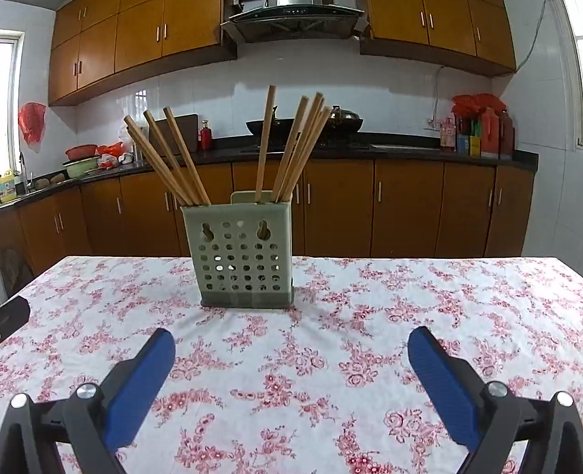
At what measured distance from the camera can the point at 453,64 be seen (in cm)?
153.4

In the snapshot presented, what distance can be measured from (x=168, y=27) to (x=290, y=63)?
2.917ft

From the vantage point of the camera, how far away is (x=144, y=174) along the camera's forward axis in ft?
4.839

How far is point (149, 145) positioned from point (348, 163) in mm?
1264

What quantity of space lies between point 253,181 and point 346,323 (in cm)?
123.8

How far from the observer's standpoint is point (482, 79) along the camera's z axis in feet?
5.268

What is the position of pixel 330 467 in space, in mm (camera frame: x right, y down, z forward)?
(29, 168, 155)

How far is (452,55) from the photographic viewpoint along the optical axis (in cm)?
137.3

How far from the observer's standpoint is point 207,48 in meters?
1.416

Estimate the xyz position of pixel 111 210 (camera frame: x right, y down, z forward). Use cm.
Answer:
(-116.0, -18.4, 156.1)

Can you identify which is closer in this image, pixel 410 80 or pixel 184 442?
pixel 184 442

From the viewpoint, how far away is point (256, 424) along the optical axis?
19.6 cm

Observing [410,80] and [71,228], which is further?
[410,80]

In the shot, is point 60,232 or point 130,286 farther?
point 60,232

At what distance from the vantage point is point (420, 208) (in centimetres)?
146.0

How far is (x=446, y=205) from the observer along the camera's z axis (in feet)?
4.722

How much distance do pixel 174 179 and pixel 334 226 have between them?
4.226ft

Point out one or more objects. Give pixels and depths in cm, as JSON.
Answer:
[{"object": "table", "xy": [523, 303], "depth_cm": 32.2}]
